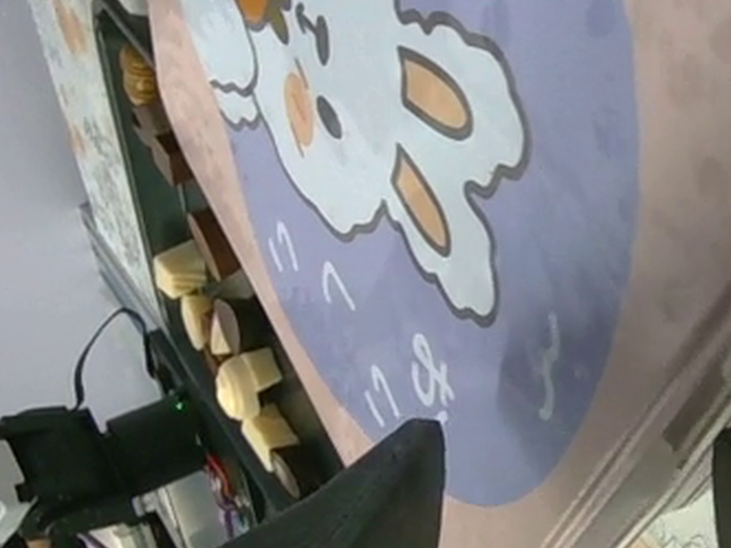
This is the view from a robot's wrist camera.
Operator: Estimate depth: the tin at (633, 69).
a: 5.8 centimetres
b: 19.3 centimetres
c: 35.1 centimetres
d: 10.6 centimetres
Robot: d
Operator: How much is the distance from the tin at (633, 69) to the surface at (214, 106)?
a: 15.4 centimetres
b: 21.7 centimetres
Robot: a
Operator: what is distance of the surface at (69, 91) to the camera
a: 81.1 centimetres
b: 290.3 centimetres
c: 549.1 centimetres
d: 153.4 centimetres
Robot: a
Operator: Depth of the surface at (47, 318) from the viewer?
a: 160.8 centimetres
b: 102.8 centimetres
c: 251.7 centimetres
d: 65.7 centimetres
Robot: b
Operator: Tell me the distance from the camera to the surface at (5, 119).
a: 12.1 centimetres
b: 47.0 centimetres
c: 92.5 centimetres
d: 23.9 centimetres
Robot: c
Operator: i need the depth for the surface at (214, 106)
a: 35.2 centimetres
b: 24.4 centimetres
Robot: b
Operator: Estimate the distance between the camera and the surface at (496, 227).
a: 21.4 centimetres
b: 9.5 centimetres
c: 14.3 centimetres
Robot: c
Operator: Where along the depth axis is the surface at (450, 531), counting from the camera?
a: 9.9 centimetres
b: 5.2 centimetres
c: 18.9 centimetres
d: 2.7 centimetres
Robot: c
